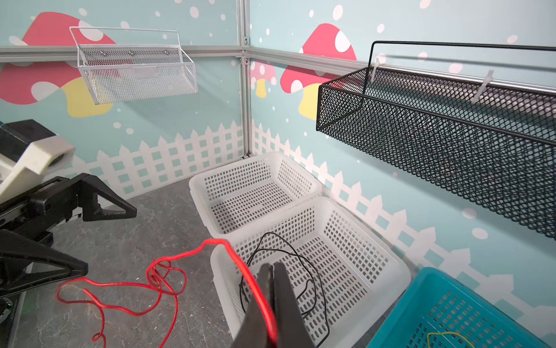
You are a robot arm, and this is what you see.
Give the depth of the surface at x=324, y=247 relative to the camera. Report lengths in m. around 0.552 meters
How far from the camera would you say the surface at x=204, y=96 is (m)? around 0.758 meters
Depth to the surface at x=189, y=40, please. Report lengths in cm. around 65.3 centimeters
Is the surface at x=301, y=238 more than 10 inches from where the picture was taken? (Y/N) Y
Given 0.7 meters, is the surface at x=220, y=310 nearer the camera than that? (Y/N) Y
